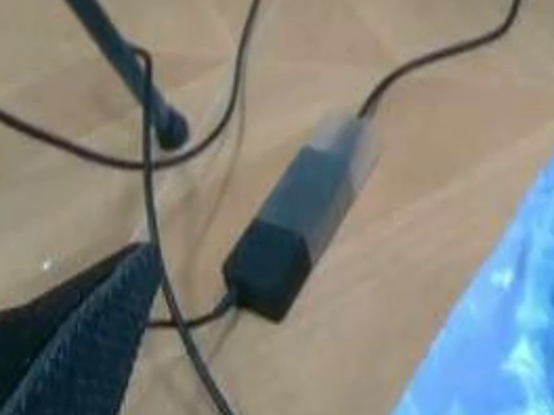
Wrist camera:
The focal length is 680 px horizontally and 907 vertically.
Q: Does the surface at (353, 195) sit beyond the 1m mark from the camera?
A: No
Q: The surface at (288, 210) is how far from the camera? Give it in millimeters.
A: 576mm
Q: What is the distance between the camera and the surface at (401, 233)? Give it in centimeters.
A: 56.8cm
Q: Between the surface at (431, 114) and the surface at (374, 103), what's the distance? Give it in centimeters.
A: 6.2cm
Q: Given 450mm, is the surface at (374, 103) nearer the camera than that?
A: No
